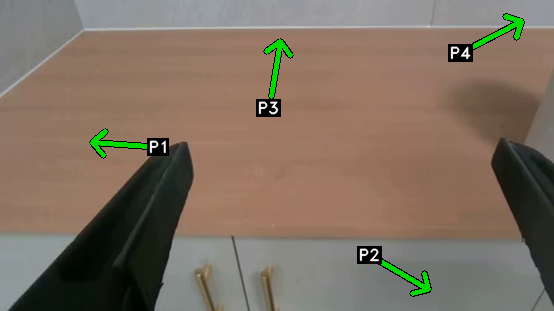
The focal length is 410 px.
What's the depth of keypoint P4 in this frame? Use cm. It's about 84.1 centimeters away.
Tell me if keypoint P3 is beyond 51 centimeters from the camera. Yes.
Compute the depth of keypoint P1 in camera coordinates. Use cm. Somewhere near 59.1 centimeters.
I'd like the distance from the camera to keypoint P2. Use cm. About 48.8 centimeters.
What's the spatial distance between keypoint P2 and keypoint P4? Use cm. Around 66.9 centimeters, point to point.
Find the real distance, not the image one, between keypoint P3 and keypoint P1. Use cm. Roughly 42.5 centimeters in a straight line.
